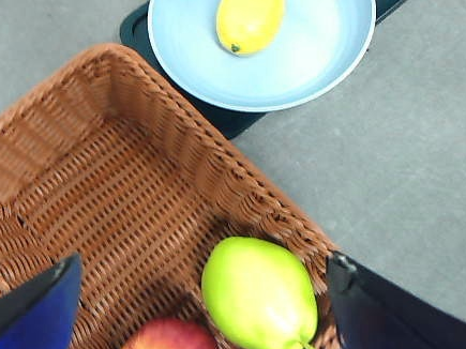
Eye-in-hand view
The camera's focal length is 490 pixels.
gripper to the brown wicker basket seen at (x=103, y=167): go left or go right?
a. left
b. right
a
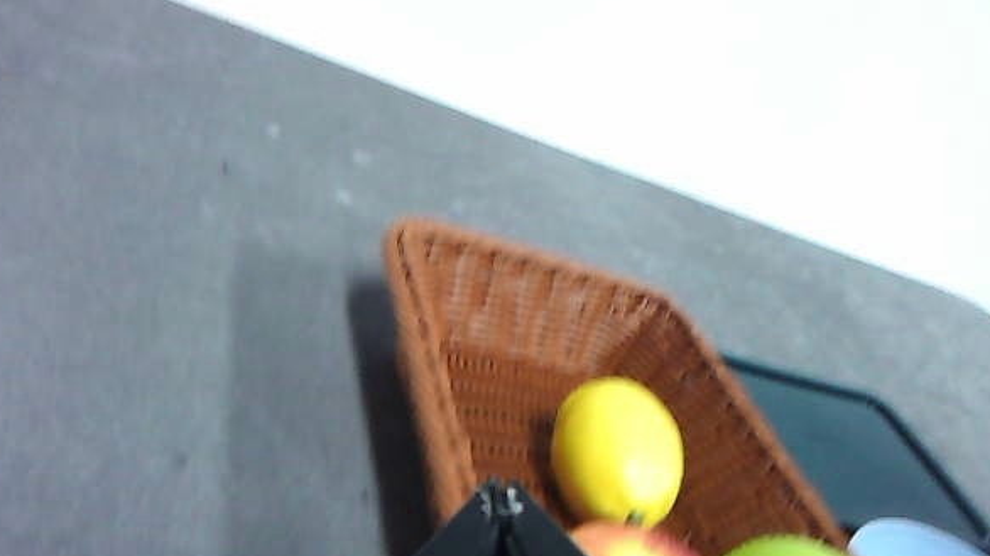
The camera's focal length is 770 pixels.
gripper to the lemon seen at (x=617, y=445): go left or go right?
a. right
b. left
a
